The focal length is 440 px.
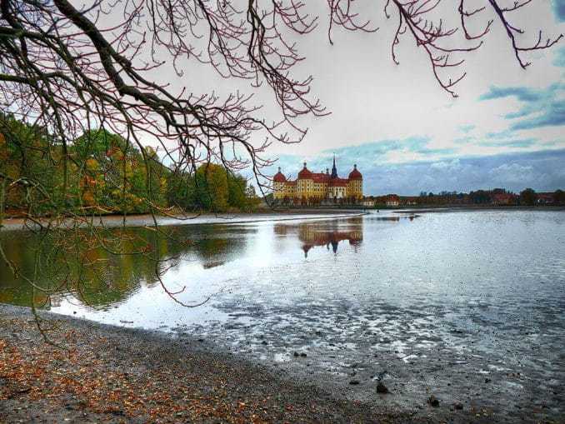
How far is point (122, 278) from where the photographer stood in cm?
1472

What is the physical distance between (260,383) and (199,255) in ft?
48.7

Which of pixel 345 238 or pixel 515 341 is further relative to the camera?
pixel 345 238

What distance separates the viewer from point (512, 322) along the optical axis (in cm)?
928

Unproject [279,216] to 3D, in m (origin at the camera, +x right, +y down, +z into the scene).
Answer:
(-0.50, 0.72, 75.75)

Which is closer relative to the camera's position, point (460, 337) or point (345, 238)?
point (460, 337)

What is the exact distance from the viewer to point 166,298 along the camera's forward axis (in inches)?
474

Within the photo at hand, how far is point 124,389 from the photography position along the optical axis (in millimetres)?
5777

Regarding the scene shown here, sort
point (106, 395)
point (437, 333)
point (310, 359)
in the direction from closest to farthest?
point (106, 395) < point (310, 359) < point (437, 333)

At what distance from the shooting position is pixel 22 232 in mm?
32000

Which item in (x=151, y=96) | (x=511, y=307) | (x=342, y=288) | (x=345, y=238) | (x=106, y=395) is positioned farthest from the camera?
(x=345, y=238)

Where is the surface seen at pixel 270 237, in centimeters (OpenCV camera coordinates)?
(-83, 177, 3008)

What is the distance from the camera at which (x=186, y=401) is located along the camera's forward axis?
544 cm

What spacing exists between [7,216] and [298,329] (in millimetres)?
5965

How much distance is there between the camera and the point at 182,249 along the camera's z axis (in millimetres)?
22859

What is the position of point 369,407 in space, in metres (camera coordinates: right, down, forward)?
(1.10, 2.48, 5.55)

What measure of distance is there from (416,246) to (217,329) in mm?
17113

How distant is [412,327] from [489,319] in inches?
77.0

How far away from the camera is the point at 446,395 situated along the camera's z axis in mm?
5934

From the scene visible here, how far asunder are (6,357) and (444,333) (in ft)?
25.3

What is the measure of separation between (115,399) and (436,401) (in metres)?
4.07

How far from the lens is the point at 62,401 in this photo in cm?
533

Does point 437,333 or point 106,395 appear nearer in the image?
point 106,395
